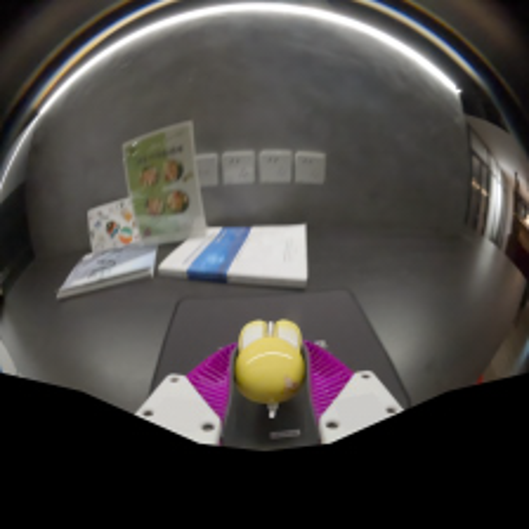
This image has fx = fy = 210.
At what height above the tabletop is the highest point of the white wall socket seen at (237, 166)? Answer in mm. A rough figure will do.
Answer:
231 mm.
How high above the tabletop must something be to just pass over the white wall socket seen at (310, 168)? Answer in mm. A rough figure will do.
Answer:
232 mm.
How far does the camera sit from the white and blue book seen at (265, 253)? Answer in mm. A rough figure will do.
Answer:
432 mm.
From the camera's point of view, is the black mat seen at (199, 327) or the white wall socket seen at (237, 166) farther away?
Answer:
The white wall socket.
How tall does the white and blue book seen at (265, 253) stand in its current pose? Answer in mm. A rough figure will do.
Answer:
31 mm.
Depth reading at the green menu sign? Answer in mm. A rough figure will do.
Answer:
465 mm.
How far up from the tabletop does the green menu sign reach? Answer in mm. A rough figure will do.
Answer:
303 mm.
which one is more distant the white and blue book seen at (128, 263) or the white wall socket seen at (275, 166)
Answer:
The white wall socket.
